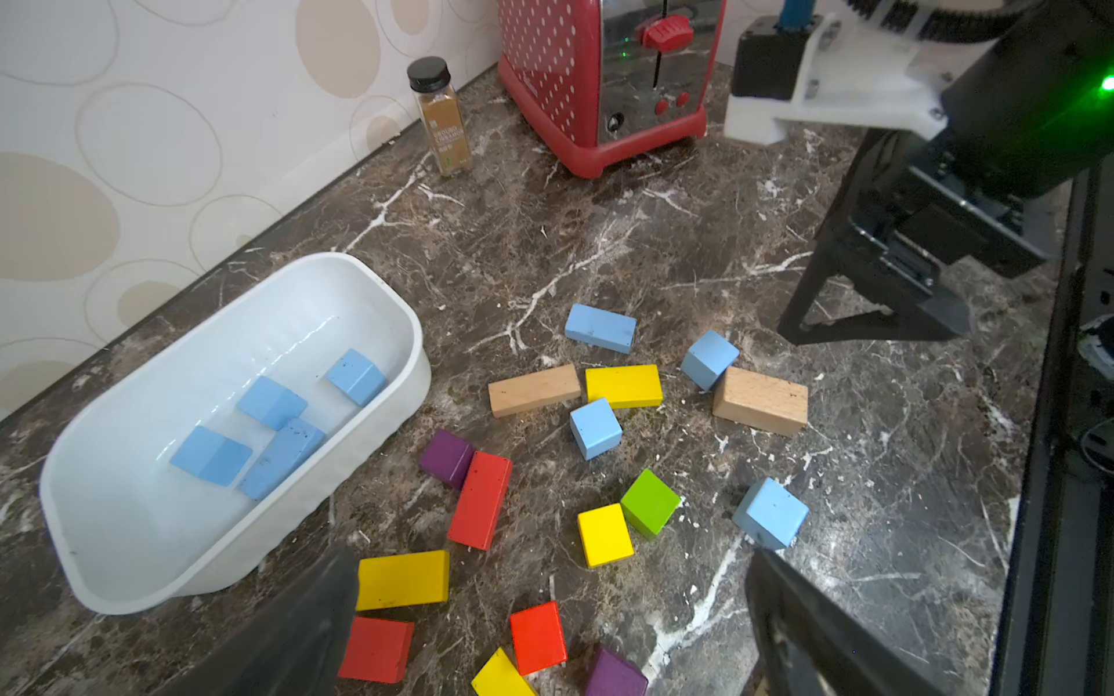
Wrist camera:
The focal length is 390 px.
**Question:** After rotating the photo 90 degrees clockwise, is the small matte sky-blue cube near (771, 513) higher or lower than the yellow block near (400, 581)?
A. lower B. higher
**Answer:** A. lower

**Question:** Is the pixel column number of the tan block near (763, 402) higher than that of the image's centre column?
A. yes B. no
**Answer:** A. yes

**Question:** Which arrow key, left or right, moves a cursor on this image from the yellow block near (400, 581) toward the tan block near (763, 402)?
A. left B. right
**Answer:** B. right

